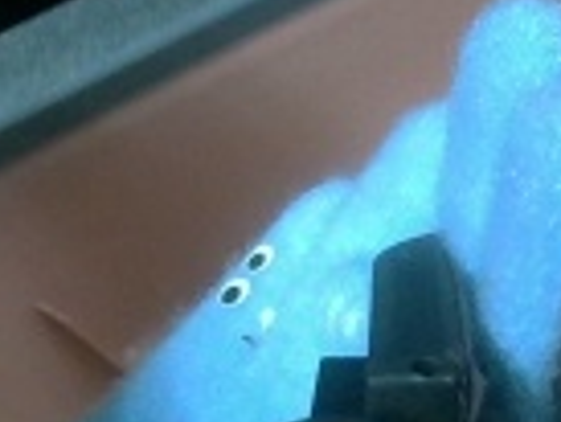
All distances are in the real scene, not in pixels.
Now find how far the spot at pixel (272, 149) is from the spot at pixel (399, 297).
159mm
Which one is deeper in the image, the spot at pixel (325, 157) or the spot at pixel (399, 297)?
the spot at pixel (325, 157)
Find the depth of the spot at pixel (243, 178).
248mm
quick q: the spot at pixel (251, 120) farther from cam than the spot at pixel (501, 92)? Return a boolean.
true
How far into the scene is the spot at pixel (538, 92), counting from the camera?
90mm
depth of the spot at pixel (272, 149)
245mm
